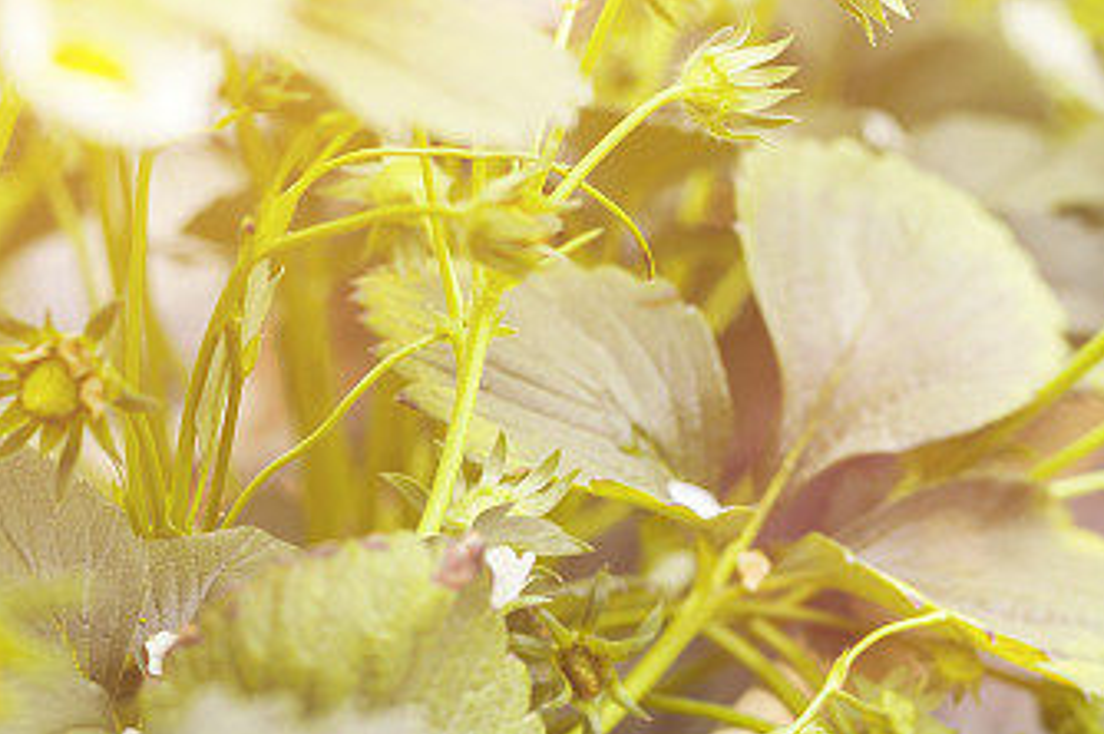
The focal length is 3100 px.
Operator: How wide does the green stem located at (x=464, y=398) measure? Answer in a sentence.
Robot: The breadth of the green stem located at (x=464, y=398) is about 0.003 m.
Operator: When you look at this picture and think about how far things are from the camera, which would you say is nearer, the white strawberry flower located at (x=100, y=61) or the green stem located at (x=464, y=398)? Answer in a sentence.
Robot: Checking the white strawberry flower located at (x=100, y=61) against the green stem located at (x=464, y=398), the one with less depth is the white strawberry flower.
